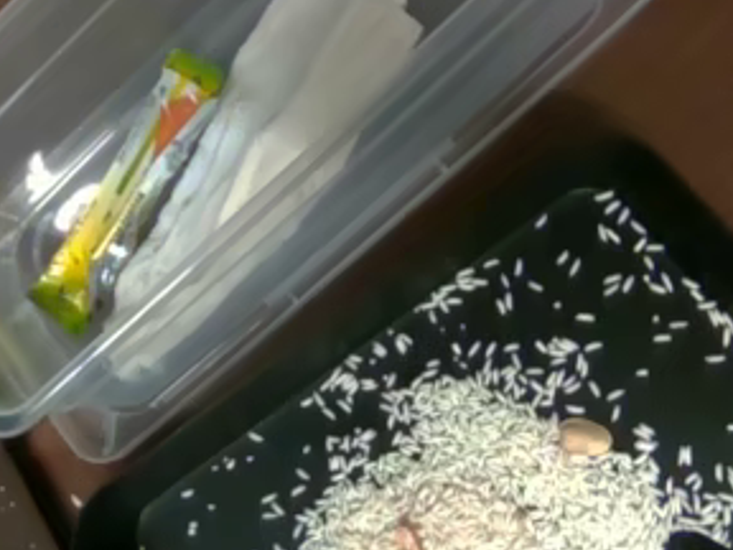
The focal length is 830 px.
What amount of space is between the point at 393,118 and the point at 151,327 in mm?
117

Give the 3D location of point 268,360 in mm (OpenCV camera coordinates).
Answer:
(-43, 37, 353)

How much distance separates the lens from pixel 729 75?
0.344 m

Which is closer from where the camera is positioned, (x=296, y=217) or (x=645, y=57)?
(x=296, y=217)

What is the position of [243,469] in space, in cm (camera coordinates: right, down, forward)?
(-5.3, 8.4, 34.9)

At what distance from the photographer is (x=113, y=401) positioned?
0.352 metres

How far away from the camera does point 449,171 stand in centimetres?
35.6

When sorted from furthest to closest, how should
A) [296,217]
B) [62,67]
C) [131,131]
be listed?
[131,131] > [62,67] > [296,217]

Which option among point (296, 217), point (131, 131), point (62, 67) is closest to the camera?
point (296, 217)

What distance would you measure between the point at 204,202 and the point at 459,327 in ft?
0.392

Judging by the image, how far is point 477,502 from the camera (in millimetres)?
328

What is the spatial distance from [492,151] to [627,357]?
98mm

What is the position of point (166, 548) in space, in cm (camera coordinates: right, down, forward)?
(-8.7, 12.0, 34.8)

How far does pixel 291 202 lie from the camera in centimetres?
30.1

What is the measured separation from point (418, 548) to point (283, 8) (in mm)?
232

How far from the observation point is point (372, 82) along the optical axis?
35.1cm

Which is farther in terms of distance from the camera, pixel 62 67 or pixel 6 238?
pixel 6 238

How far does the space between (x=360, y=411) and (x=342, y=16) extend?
166 mm

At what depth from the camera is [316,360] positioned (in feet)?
1.150

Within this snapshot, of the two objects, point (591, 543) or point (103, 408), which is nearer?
point (591, 543)

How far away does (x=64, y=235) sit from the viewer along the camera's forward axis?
369mm

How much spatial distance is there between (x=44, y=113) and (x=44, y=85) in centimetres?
1.5

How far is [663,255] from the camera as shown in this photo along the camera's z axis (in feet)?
1.099
